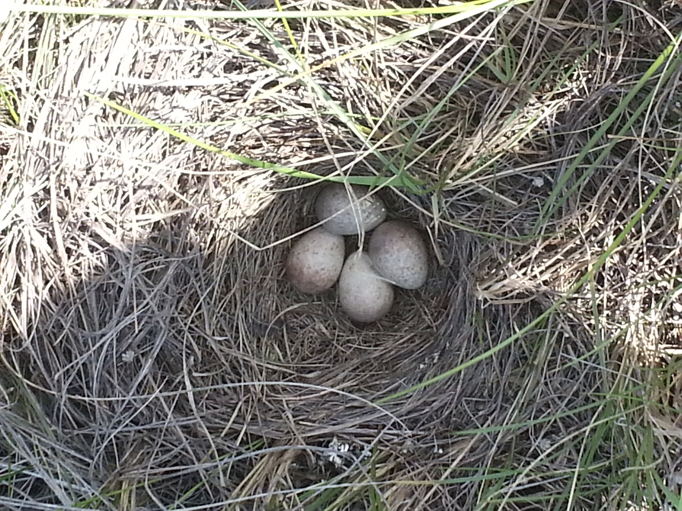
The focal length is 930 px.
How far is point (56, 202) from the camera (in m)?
0.286
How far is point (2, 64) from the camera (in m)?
0.285
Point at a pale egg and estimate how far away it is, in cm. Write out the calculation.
Position in the image: (363, 289)
Opposite edges: (350, 254), (375, 320)
Span in the image = √((375 - 350)² + (320 - 254)²) = 71 px
Physical span ≈ 2.4 cm
Distance = focal length · physical span / span in the image = 930 · 2.4 / 71 = 31.4 cm
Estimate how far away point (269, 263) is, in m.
0.315
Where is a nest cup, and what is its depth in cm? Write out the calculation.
Position in the image: (335, 338)
Opposite edges: (219, 277), (481, 392)
Span in the image = √((481 - 219)² + (392 - 277)²) = 286 px
Physical span ≈ 9.5 cm
Distance = focal length · physical span / span in the image = 930 · 9.5 / 286 = 30.9 cm
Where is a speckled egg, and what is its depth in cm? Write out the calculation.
Position in the image: (348, 209)
Opposite edges: (315, 204), (385, 214)
Span in the image = √((385 - 315)² + (214 - 204)²) = 71 px
Physical span ≈ 2.3 cm
Distance = focal length · physical span / span in the image = 930 · 2.3 / 71 = 30.1 cm
